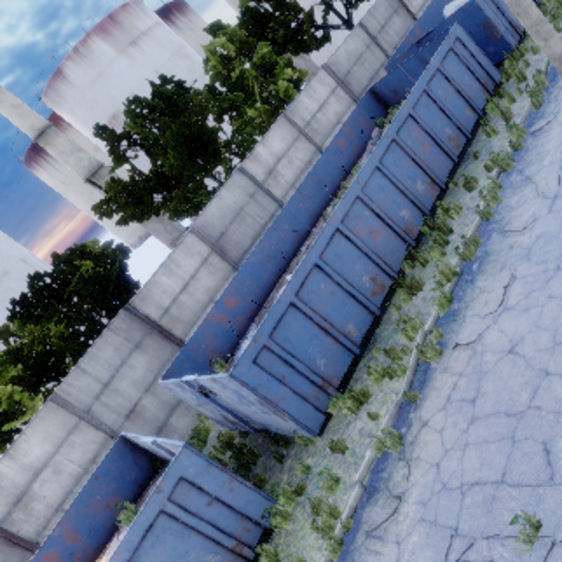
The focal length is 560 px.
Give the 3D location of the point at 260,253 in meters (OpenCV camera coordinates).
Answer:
(-0.44, -0.80, 15.76)

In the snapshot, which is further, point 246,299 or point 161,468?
point 246,299

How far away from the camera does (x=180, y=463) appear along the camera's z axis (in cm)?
963

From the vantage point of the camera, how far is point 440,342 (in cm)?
973

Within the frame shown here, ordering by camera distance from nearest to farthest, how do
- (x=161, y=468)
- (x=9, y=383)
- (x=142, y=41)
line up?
1. (x=161, y=468)
2. (x=9, y=383)
3. (x=142, y=41)

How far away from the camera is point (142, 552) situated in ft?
30.3

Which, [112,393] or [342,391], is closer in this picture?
[342,391]

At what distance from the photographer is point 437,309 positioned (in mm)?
10203

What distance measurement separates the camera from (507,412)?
7.38 m

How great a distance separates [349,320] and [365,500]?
151 inches

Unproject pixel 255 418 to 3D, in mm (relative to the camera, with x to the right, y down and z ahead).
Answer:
(-415, 2765, 11899)

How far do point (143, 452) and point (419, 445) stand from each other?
24.2ft

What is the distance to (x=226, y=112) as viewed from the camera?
22046 mm

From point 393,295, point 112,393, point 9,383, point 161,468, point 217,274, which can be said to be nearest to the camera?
point 393,295

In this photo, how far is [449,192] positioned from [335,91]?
381 inches

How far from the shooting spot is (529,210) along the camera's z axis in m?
9.99

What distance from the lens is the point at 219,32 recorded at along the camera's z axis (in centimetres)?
2474

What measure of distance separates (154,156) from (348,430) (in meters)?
17.0

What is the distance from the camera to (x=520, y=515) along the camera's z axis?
579 centimetres

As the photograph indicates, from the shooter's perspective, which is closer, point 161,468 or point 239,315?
point 161,468

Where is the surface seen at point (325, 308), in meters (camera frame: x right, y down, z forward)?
(0.97, 0.52, 11.38)

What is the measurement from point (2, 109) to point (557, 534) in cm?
5036

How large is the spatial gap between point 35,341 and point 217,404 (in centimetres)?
1089
